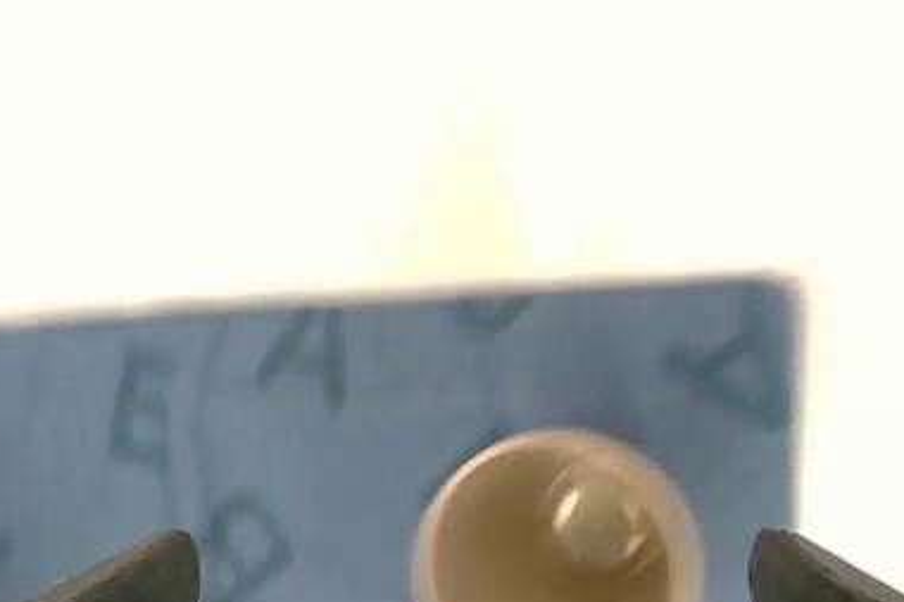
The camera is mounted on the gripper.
(1) How far is the beige cup near 555,546 from the end of the gripper fingers?
A: 19.5 inches
B: 10.8 inches
C: 5.9 inches
D: 35.4 inches
Solution: B: 10.8 inches
